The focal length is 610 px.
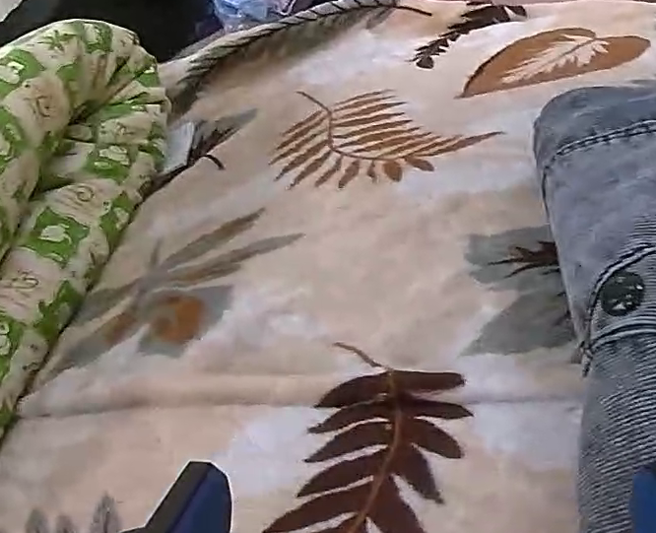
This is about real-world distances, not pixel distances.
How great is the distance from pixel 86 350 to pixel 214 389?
10.7cm

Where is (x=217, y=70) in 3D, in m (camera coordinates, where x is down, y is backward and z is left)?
(-0.187, -0.553, 0.110)

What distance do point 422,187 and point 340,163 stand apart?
0.241 ft

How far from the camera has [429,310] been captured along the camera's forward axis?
0.27 meters

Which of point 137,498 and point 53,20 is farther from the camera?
point 53,20

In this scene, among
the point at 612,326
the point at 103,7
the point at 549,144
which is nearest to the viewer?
the point at 612,326

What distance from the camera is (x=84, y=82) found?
0.41m

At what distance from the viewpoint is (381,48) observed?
1.825 feet

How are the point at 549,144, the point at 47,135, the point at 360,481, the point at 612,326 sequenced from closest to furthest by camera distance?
the point at 612,326 → the point at 360,481 → the point at 549,144 → the point at 47,135

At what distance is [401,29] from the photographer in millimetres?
561

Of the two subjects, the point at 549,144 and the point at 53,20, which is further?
the point at 53,20

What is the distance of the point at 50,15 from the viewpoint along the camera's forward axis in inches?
20.96

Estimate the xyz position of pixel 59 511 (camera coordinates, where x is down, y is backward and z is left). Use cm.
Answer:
(10.5, -23.6, 12.4)

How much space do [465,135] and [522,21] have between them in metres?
0.23

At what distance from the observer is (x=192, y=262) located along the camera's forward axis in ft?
1.19

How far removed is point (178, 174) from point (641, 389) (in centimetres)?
39.7

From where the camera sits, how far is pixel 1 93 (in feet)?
1.11

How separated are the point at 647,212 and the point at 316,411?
0.489 ft

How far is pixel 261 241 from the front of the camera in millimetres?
356

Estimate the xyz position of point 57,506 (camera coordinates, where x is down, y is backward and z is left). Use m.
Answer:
(0.104, -0.239, 0.126)

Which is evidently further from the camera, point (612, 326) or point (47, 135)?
point (47, 135)

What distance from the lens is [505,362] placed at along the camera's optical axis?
23.5 cm

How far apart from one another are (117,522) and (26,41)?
0.33 m
